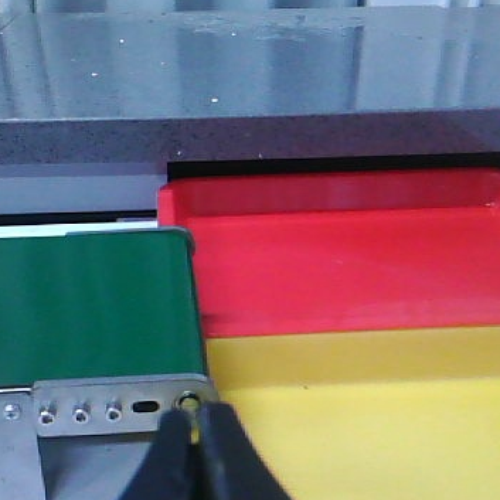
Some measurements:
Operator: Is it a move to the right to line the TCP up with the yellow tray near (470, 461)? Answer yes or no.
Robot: Yes.
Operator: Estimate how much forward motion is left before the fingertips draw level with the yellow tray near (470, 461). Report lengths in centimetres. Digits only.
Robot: 19.9
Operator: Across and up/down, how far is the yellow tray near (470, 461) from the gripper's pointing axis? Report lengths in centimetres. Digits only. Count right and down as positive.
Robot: 13.5, 14.1
